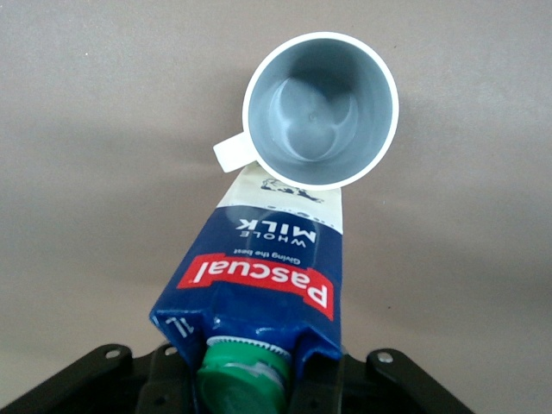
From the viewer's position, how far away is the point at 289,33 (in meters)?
0.249

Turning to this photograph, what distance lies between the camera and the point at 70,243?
1.012 feet

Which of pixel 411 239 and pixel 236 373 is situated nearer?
pixel 236 373

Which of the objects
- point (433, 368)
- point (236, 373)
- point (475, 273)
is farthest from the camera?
point (433, 368)

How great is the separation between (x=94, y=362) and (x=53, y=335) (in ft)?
0.976

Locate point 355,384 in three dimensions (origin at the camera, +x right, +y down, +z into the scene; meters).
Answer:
(0.025, 0.055, 0.106)

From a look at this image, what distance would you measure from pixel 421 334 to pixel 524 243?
0.117 metres

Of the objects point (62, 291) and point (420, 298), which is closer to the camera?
point (420, 298)

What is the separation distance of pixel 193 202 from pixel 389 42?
0.654 feet

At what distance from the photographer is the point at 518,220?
0.272 metres

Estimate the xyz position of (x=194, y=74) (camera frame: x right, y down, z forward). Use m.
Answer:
(-0.066, -0.107, 0.262)

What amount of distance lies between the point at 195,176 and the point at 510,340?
0.317 meters

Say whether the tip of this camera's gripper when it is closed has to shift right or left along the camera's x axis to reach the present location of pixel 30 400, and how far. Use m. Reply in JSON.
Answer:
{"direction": "left", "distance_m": 0.057}

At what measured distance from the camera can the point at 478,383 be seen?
1.029 ft

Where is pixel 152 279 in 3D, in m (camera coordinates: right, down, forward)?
(-0.118, 0.064, 0.311)

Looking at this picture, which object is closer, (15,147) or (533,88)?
(533,88)

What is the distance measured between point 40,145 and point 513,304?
0.435 metres

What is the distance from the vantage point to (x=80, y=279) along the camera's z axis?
318 millimetres

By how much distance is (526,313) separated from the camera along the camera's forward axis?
0.960 ft

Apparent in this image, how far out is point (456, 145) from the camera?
0.856 ft

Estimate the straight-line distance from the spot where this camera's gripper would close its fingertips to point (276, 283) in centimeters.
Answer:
6.8

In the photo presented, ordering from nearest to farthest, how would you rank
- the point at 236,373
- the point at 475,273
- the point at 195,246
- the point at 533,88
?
the point at 236,373, the point at 195,246, the point at 533,88, the point at 475,273

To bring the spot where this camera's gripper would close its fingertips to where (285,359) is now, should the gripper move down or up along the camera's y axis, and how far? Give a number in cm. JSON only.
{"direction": "up", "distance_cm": 1.7}

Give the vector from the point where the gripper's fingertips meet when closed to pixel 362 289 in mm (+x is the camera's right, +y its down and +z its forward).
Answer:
(85, 8, 133)

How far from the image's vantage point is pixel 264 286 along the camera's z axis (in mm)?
107

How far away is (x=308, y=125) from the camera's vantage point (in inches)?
10.35
